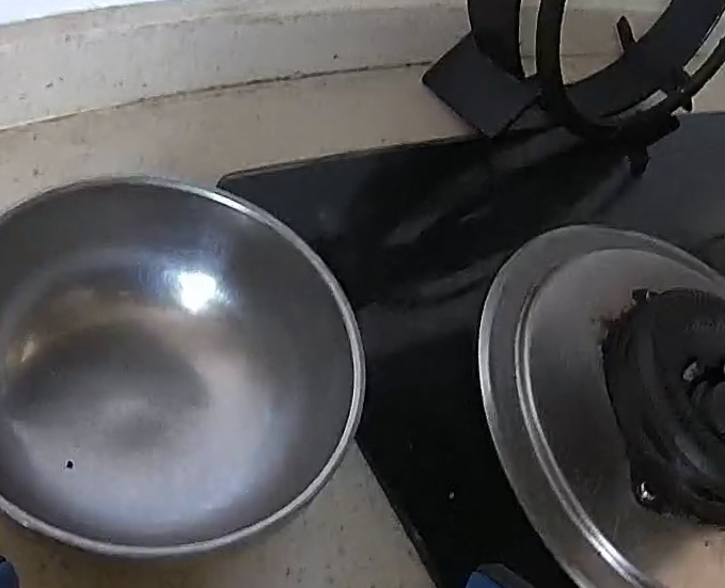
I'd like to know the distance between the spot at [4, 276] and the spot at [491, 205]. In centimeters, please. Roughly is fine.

A straight line from the spot at [4, 276] to the spot at [491, 205] would be 22 centimeters long.

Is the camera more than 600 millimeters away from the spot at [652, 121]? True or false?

false

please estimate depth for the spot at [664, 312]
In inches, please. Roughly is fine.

Relative to the camera, the spot at [664, 312] sits at a depth of 12 inches.

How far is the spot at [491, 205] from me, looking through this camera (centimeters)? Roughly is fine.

Relative to the camera, the spot at [491, 205] sits at a depth of 35 centimeters.

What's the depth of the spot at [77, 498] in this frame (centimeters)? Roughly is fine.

Relative to the camera, the spot at [77, 498] sits at a depth of 20 centimeters.

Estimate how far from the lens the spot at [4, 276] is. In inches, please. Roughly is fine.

The distance from the camera to the spot at [4, 276] is 8 inches.

